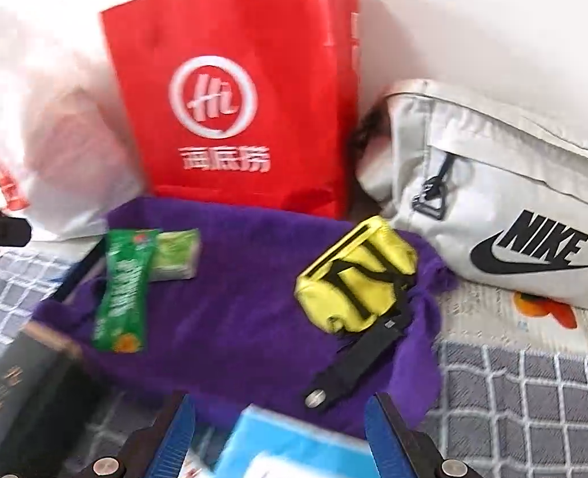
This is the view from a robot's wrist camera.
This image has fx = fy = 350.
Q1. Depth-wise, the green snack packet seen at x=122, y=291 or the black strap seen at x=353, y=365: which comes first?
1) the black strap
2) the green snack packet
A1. 1)

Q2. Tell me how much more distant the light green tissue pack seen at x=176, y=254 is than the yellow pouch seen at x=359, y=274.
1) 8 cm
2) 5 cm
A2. 2)

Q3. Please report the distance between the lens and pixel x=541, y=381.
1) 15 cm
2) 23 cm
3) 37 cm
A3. 2)

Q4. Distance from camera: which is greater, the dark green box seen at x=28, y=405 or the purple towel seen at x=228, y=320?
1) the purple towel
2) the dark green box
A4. 1)

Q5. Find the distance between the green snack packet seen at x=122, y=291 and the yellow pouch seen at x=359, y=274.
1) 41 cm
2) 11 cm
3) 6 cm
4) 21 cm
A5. 4)

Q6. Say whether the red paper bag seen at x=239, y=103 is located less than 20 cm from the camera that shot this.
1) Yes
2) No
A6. 2)

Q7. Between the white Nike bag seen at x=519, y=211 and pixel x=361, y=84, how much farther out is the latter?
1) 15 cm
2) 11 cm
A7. 2)

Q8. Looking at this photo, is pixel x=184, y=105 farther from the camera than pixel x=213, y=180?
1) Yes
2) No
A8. 2)

